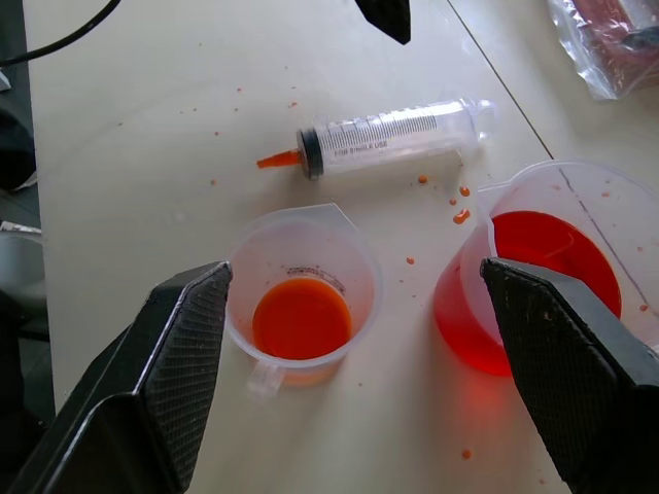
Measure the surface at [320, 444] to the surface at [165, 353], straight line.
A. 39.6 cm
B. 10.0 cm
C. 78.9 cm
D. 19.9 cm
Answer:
D
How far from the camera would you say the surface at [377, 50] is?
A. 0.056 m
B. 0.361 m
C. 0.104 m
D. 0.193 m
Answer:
B
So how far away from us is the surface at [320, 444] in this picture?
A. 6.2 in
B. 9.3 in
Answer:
B
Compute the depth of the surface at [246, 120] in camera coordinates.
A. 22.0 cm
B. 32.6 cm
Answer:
B
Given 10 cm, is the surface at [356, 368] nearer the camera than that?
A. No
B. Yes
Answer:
A
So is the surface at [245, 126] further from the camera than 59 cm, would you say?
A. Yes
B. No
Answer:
B
